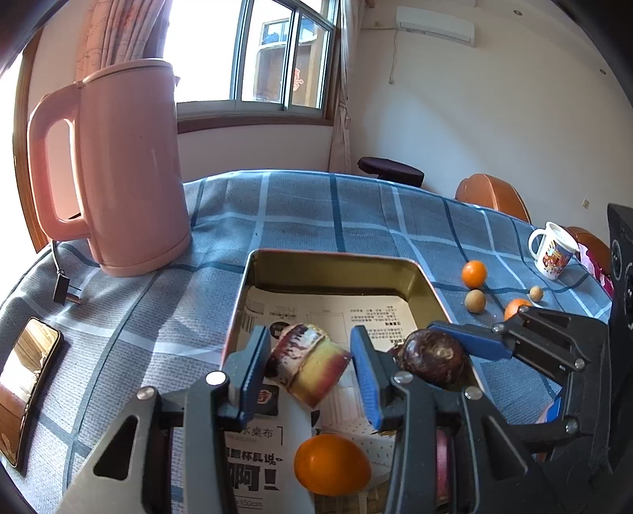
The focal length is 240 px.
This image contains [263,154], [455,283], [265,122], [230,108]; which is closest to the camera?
[455,283]

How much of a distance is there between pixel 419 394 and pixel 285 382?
5.7 centimetres

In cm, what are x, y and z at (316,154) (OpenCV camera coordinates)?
(6.4, -103.5, 198.3)

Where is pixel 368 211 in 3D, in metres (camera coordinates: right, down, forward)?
(0.086, -0.086, 0.339)

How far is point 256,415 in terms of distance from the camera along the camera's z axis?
4.94 inches

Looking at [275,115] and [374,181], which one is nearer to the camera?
[374,181]

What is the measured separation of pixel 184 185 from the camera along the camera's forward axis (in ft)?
1.126

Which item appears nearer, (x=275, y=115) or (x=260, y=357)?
(x=260, y=357)

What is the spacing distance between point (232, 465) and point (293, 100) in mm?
2084

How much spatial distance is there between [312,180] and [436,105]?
2314 millimetres

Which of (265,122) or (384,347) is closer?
(384,347)

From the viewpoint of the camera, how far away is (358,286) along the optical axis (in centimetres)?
22.6

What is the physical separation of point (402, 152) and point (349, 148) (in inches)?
21.85

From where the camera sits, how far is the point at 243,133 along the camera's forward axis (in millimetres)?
1163

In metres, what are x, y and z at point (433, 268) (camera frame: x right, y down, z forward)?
(0.156, -0.003, 0.277)

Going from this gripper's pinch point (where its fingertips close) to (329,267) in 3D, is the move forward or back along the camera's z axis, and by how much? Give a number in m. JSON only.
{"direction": "forward", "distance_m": 0.080}

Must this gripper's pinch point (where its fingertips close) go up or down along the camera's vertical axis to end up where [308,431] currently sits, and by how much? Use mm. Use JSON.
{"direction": "down", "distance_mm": 62}

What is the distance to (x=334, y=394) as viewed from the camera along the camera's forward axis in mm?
147

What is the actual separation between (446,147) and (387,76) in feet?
3.054

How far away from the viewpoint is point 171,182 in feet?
0.745

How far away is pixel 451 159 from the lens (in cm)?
190.0

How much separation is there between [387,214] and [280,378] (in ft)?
1.017

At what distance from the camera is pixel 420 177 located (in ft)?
5.847

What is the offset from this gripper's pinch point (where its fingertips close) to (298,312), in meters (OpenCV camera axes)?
(-0.009, 0.001, 0.073)

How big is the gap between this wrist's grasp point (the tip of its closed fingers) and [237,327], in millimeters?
54

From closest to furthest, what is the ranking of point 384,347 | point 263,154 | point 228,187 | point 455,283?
point 384,347, point 455,283, point 228,187, point 263,154

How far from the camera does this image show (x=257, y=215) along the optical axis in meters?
0.316
